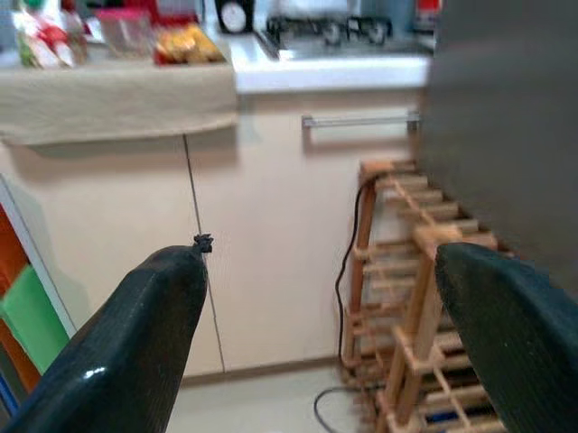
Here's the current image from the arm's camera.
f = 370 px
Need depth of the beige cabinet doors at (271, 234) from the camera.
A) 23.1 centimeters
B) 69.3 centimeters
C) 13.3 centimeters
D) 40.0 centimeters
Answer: B) 69.3 centimeters
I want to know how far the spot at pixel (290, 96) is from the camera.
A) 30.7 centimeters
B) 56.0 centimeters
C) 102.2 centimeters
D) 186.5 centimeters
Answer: B) 56.0 centimeters
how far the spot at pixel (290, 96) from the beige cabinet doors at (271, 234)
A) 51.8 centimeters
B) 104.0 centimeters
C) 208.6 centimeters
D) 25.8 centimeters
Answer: D) 25.8 centimeters
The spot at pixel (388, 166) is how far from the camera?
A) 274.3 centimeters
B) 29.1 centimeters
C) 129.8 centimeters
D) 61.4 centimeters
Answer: D) 61.4 centimeters
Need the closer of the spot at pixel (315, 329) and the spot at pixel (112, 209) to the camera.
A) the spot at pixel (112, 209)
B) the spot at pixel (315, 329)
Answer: A) the spot at pixel (112, 209)
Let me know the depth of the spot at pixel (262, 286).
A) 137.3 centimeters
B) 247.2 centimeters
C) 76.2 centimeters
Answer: C) 76.2 centimeters
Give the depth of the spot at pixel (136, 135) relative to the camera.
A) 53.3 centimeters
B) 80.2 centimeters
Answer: A) 53.3 centimeters
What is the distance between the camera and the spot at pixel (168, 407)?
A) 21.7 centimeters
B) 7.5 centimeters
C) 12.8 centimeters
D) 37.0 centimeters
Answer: B) 7.5 centimeters
